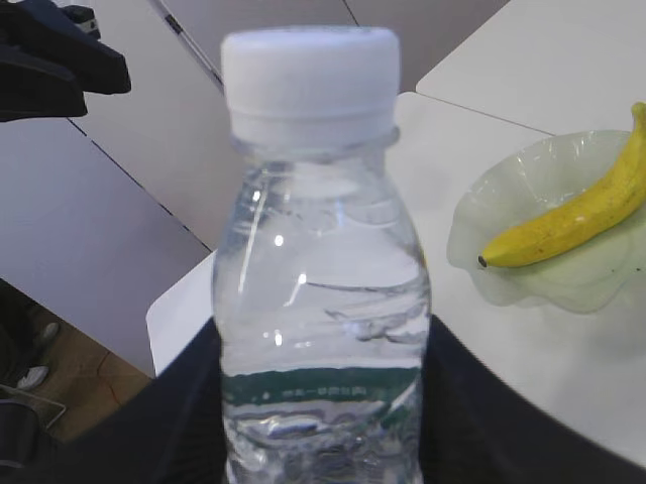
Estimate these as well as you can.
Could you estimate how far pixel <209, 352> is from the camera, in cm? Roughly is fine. 10 cm, roughly.
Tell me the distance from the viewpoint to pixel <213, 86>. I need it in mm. Estimated at 1264 mm.
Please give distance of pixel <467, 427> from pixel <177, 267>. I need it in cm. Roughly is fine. It's about 159 cm.
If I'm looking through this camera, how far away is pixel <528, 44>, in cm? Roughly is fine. 79 cm or so.
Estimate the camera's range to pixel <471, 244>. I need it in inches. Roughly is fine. The depth is 20 in.
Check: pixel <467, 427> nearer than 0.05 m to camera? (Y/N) N.
